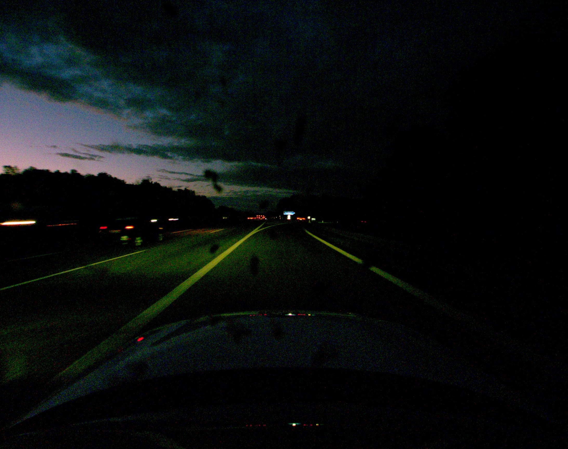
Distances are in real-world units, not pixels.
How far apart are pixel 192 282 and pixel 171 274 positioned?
124cm

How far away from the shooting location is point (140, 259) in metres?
8.84

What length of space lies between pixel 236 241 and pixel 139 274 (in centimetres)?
812

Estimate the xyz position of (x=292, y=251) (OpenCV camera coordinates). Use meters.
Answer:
(0.34, 1.11, 10.53)

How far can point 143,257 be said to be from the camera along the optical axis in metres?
9.13

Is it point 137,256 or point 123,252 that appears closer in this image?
point 137,256

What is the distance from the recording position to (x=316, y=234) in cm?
2029

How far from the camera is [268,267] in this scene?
7352mm

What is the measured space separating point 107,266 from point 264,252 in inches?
207

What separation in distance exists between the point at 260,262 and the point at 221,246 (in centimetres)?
501

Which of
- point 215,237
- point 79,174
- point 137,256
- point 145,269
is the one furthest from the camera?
point 79,174

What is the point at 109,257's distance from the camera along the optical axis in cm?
911

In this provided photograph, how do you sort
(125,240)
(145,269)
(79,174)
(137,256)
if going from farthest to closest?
(79,174) > (125,240) > (137,256) > (145,269)

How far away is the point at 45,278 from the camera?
19.8ft

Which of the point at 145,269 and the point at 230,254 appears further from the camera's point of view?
the point at 230,254

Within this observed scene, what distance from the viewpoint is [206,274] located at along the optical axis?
6.38m

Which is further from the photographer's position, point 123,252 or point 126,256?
point 123,252

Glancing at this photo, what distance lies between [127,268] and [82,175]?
92755 millimetres

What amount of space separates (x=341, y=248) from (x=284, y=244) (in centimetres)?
299

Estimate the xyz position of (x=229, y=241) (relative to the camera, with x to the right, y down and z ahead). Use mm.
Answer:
(-3223, 988, 14604)

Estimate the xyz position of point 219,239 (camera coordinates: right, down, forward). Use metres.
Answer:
(-4.08, 0.94, 15.66)

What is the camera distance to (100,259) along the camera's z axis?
8.78 meters

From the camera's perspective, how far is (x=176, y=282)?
567 centimetres
